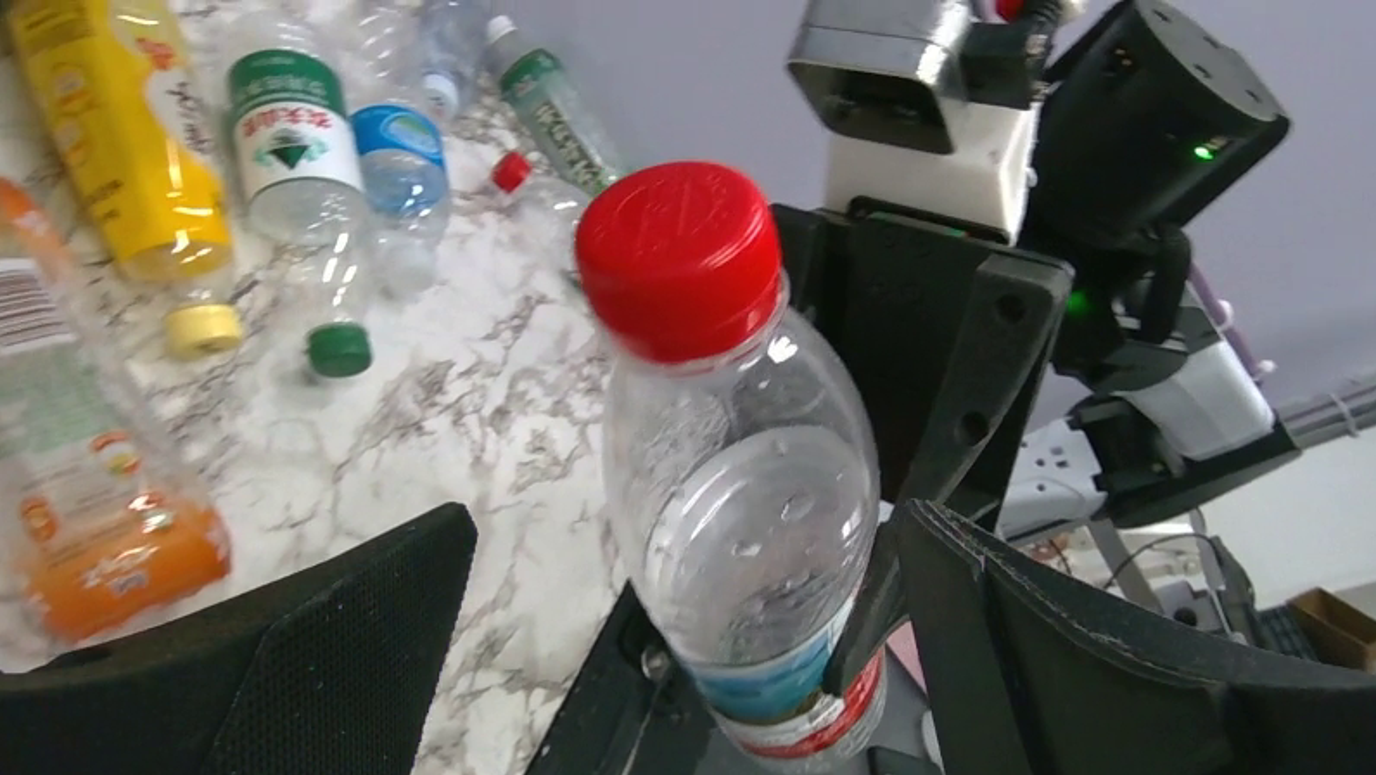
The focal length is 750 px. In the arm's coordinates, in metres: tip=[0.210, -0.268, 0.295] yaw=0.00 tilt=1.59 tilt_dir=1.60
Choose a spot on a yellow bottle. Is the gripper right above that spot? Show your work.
Yellow bottle: pixel (104, 51)
Going straight down, the gripper lands at: (682, 518)
Gap right in the picture ≈ -0.157 m
Gap up in the picture ≈ 0.273 m
Picture right, in the arm's axes = (cos(yaw), sin(yaw)) = (cos(0.00), sin(0.00)) = (1.000, 0.000)
Picture up, in the arm's axes = (-sin(yaw), cos(yaw)) = (0.000, 1.000)
Move = gap right × picture right + gap up × picture up = -0.157 × (1.000, 0.000) + 0.273 × (0.000, 1.000) = (-0.157, 0.273) m
Target = tip + move = (0.210, -0.268) + (-0.157, 0.273) = (0.053, 0.005) m
Distance to move = √((-0.157)² + 0.273²) = 0.315 m
Lined up (within 0.02 m)? 0.315 ≥ 0.02, so no
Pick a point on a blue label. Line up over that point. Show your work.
Blue label: pixel (393, 128)
Going straight down, the gripper lands at: (682, 518)
Gap right in the picture ≈ -0.039 m
Gap up in the picture ≈ 0.386 m
Picture right, in the arm's axes = (cos(yaw), sin(yaw)) = (cos(0.00), sin(0.00)) = (1.000, 0.000)
Picture up, in the arm's axes = (-sin(yaw), cos(yaw)) = (0.000, 1.000)
Move = gap right × picture right + gap up × picture up = -0.039 × (1.000, 0.000) + 0.386 × (0.000, 1.000) = (-0.039, 0.386) m
Target = tip + move = (0.210, -0.268) + (-0.039, 0.386) = (0.171, 0.118) m
Distance to move = √((-0.039)² + 0.386²) = 0.388 m
Lined up before moving (within 0.02 m)? 0.388 ≥ 0.02, so no
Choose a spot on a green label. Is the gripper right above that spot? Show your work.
Green label: pixel (277, 76)
Going straight down, the gripper lands at: (682, 518)
Gap right in the picture ≈ -0.103 m
Gap up in the picture ≈ 0.350 m
Picture right, in the arm's axes = (cos(yaw), sin(yaw)) = (cos(0.00), sin(0.00)) = (1.000, 0.000)
Picture up, in the arm's axes = (-sin(yaw), cos(yaw)) = (0.000, 1.000)
Move = gap right × picture right + gap up × picture up = -0.103 × (1.000, 0.000) + 0.350 × (0.000, 1.000) = (-0.103, 0.350) m
Target = tip + move = (0.210, -0.268) + (-0.103, 0.350) = (0.107, 0.082) m
Distance to move = √((-0.103)² + 0.350²) = 0.365 m
Lined up (within 0.02 m)? 0.365 ≥ 0.02, so no
